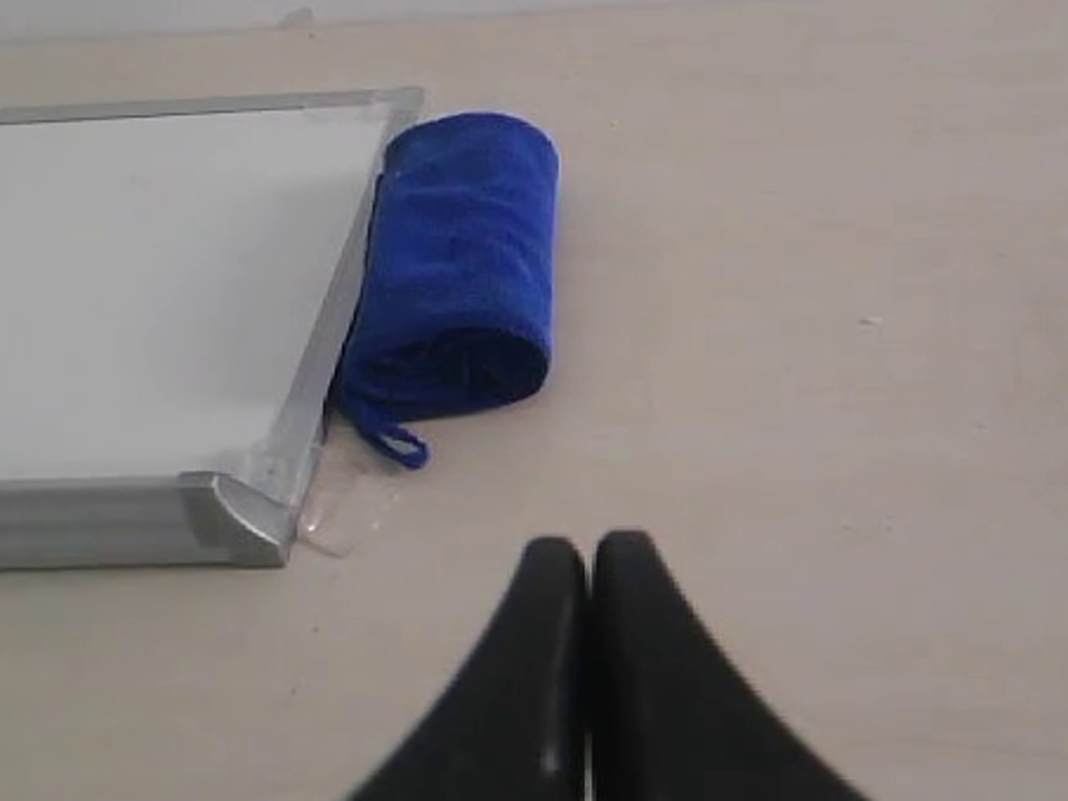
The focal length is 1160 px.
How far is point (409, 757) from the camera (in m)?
0.077
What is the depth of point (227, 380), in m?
0.416
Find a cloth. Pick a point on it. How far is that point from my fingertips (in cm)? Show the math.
Where the fingertips would meet: at (583, 617), depth ≈ 12.0 cm
Cloth: at (456, 262), depth ≈ 39.9 cm
Forward = object depth - fingertip depth = 39.9 - 12.0 = 27.9 cm
Right of the fingertips ≈ -4.5 cm
Down from the fingertips ≈ -4.8 cm
Straight-line distance = √(forward² + right² + down²) = √(27.9² + (-4.5)² + (-4.8)²) = 28.7 cm
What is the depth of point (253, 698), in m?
0.314
